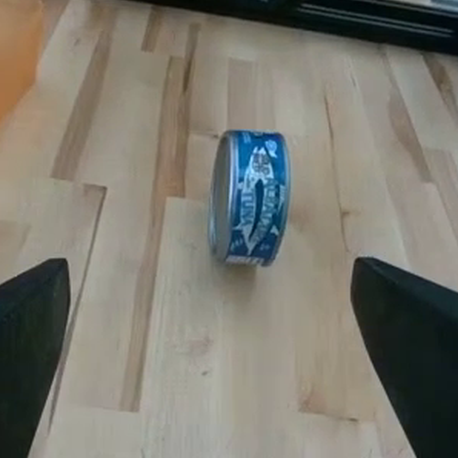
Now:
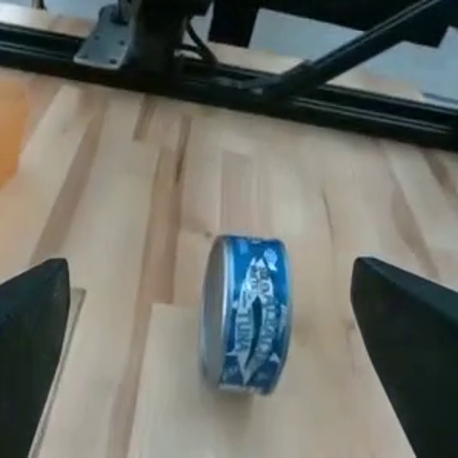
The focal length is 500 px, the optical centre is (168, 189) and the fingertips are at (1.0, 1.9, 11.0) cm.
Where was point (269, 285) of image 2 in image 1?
[270, 169]
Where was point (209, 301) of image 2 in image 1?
[217, 189]
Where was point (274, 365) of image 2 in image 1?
[274, 236]
